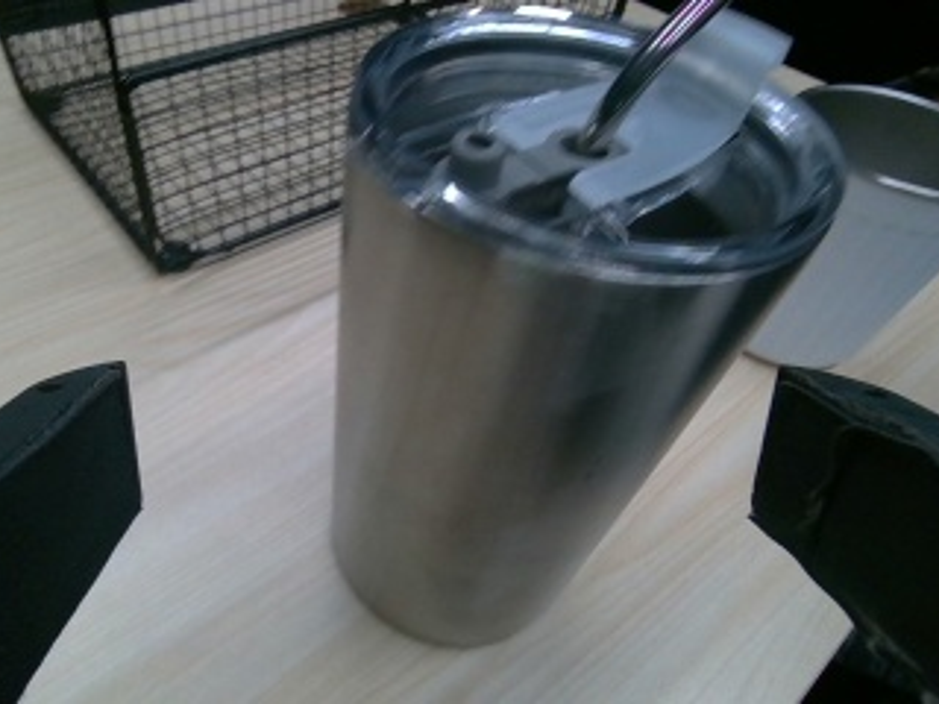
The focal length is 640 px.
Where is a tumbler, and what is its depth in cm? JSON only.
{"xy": [529, 327], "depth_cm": 10.3}
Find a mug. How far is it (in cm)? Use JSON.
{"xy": [881, 221], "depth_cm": 24.0}
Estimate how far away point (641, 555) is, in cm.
23.8
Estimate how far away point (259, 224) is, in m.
0.345
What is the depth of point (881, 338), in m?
0.327
